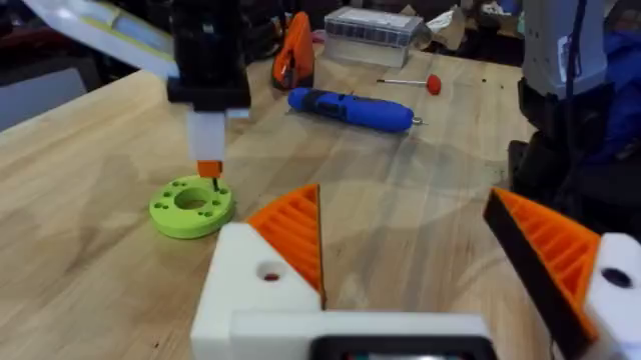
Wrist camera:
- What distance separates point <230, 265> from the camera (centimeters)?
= 13.5
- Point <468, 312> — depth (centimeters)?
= 32.9
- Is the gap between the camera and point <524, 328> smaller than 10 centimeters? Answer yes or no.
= no
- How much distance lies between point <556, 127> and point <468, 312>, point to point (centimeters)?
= 21.5
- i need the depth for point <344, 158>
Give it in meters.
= 0.517
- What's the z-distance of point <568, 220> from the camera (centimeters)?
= 17.0
